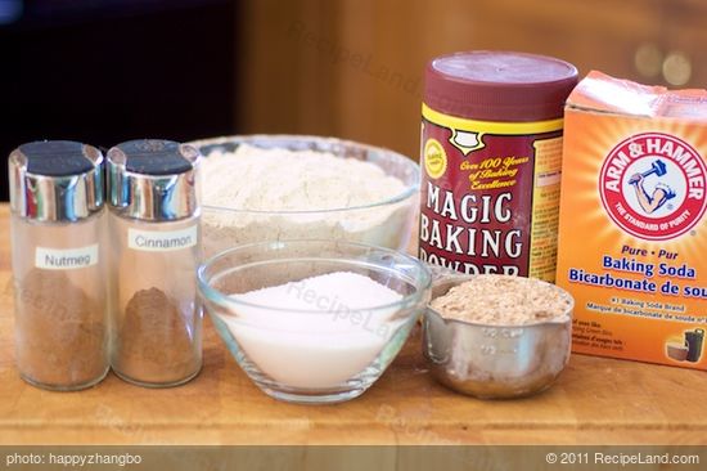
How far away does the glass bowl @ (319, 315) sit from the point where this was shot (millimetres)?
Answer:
799 millimetres
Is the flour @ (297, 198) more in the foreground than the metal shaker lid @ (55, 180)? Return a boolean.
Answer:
false
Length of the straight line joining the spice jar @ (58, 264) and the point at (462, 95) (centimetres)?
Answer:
20.3 centimetres
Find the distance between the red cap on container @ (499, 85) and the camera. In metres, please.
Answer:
0.839 metres
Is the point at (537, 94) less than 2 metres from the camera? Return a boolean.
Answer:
true
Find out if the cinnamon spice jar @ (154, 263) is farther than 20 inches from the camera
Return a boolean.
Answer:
true
